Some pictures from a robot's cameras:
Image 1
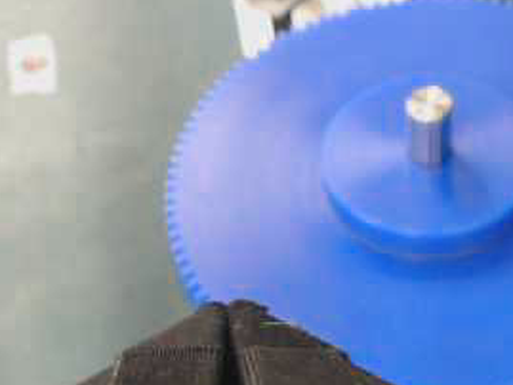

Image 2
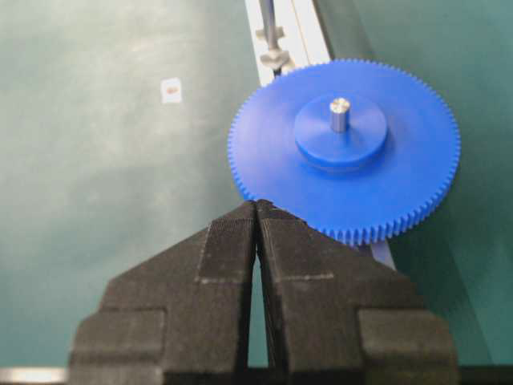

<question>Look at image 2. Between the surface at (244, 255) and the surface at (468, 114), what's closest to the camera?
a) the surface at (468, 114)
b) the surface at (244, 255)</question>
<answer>b) the surface at (244, 255)</answer>
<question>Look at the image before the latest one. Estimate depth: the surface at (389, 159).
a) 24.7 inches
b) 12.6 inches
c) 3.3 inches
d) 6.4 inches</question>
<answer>b) 12.6 inches</answer>
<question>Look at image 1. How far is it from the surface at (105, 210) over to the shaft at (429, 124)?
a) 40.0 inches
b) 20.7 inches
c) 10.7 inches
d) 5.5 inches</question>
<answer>d) 5.5 inches</answer>
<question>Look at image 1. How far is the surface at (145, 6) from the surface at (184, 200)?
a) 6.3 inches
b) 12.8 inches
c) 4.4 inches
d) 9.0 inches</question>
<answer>a) 6.3 inches</answer>
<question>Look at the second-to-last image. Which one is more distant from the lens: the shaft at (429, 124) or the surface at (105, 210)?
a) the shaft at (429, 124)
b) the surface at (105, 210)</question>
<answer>b) the surface at (105, 210)</answer>
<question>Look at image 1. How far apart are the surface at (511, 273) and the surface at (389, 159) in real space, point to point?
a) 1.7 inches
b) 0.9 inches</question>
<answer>a) 1.7 inches</answer>
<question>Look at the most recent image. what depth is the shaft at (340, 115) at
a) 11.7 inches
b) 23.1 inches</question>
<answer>a) 11.7 inches</answer>
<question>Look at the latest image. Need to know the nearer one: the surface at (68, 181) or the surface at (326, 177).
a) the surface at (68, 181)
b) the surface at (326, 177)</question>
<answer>b) the surface at (326, 177)</answer>
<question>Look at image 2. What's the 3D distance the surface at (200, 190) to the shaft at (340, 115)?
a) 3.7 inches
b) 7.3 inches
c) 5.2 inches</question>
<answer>c) 5.2 inches</answer>
